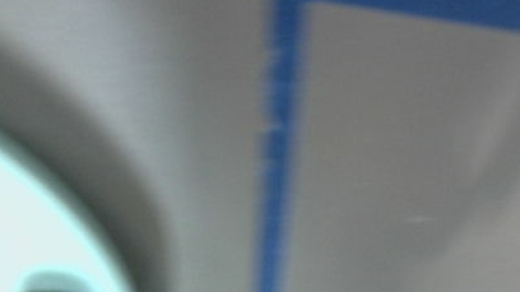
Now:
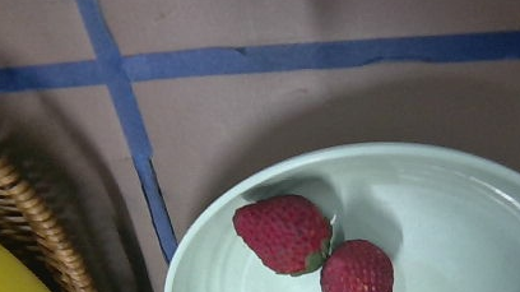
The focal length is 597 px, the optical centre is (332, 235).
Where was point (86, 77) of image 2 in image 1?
out of view
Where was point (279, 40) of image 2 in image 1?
out of view
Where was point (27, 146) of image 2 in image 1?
out of view
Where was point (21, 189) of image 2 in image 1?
out of view
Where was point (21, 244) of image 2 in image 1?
out of view
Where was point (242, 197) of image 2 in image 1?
out of view
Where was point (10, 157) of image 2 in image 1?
out of view
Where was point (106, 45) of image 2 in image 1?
out of view
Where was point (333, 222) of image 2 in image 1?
out of view
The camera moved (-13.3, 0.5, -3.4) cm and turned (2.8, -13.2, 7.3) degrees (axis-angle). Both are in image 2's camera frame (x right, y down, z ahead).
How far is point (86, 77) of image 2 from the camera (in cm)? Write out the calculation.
Match in image 1: out of view, so can't triangulate
Estimated depth ~ 22.4 cm
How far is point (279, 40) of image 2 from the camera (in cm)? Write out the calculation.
Match in image 1: out of view, so can't triangulate
Estimated depth ~ 20.7 cm
